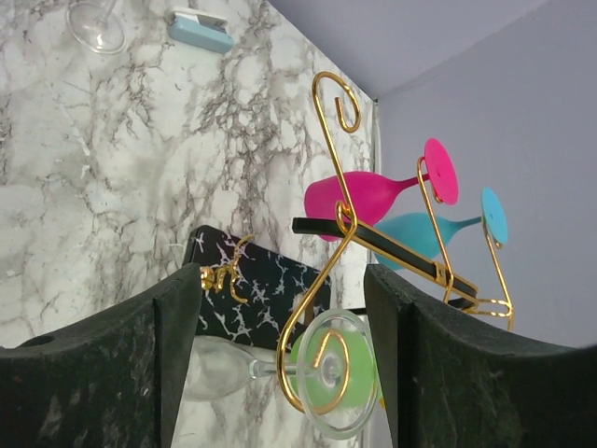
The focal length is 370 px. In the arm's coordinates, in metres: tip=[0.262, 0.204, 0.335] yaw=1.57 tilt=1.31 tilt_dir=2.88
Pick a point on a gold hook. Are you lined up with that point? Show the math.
Gold hook: at (212, 277)
Going straight down, the gripper lands at: (67, 317)
Offset right in the image ≈ 0.150 m
Offset up in the image ≈ 0.056 m
Image right, in the arm's axes = (cos(yaw), sin(yaw)) = (cos(1.57), sin(1.57)) = (0.001, 1.000)
Image up, in the arm's axes = (-sin(yaw), cos(yaw)) = (-1.000, 0.001)
Move = offset right · image right + offset up · image up = 0.150 · (0.001, 1.000) + 0.056 · (-1.000, 0.001) = (-0.056, 0.150) m
Goal = tip + move = (0.262, 0.204) + (-0.056, 0.150) = (0.206, 0.354) m
Distance to move = √((-0.056)² + 0.150²) = 0.160 m
Lined up (within 0.02 m)? 0.160 ≥ 0.02, so no
